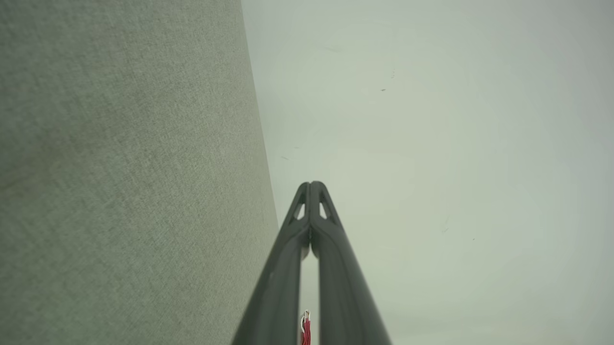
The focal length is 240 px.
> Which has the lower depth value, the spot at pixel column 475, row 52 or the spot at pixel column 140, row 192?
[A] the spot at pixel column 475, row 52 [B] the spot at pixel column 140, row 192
[B] the spot at pixel column 140, row 192
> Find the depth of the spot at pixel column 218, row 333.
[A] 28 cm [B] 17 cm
[A] 28 cm
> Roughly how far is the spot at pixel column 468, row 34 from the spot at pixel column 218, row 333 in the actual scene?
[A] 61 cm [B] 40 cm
[A] 61 cm
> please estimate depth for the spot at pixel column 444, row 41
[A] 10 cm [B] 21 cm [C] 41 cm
[C] 41 cm
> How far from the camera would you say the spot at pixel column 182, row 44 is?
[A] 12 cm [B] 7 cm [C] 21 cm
[C] 21 cm
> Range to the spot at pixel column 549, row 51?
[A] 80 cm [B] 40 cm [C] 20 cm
[B] 40 cm
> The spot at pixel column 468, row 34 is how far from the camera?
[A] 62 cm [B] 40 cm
[B] 40 cm
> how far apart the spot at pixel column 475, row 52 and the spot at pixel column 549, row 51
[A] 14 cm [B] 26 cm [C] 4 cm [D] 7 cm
[A] 14 cm
